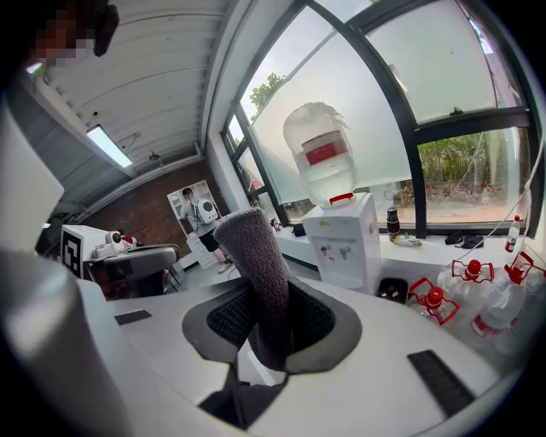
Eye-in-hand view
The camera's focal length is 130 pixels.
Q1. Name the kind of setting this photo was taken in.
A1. An indoor room, like a workshop or lab

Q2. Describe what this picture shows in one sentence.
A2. A black gripper holds a rolled grey cloth-like item in a bright room, with a water dispenser topped by a large clear bottle near big windows and a person in the background.

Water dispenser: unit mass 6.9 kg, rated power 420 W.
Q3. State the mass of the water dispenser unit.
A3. 6.9 kg

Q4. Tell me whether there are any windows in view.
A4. Yes, there are windows.

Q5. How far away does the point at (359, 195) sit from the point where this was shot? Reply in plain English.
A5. The camera is 23.5 inches from the point at (359, 195).

